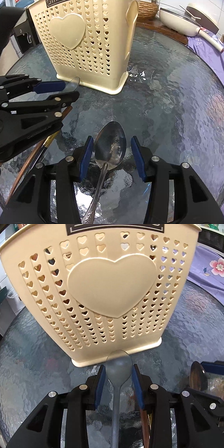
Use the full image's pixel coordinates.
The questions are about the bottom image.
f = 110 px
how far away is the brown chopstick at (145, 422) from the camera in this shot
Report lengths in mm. 77 millimeters
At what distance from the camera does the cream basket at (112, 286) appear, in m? 0.061 meters
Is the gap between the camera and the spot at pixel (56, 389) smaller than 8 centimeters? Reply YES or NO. NO
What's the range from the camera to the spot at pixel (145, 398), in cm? 6.4 centimeters
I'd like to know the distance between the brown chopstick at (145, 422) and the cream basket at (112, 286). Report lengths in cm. 12.4 centimeters
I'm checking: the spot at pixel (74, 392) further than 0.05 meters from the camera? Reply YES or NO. YES
